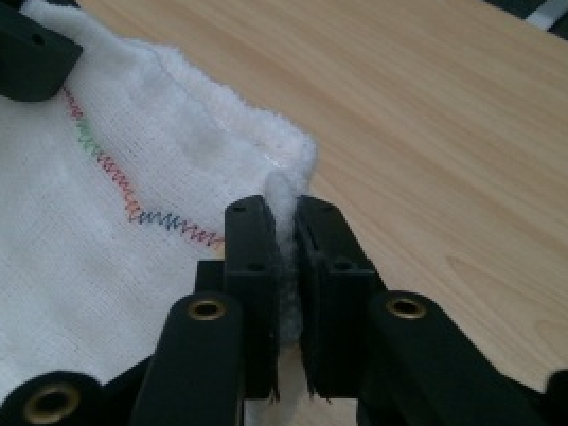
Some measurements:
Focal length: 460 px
Q1. Which one's nearer, the spot at (465, 172) or the spot at (482, 49)?
A1. the spot at (465, 172)

Q2. Along the viewing direction, how far away is the spot at (490, 28)?
A2. 11.4 in

Q3. Is the spot at (100, 111) nearer to the camera than the spot at (327, 90), or the other way round?
A3. the spot at (100, 111)

Q4. Camera-to-spot at (43, 90) range?
A4. 4.1 in

Q5. How far away from the viewer does the spot at (558, 130) sit?
A5. 9.8 in

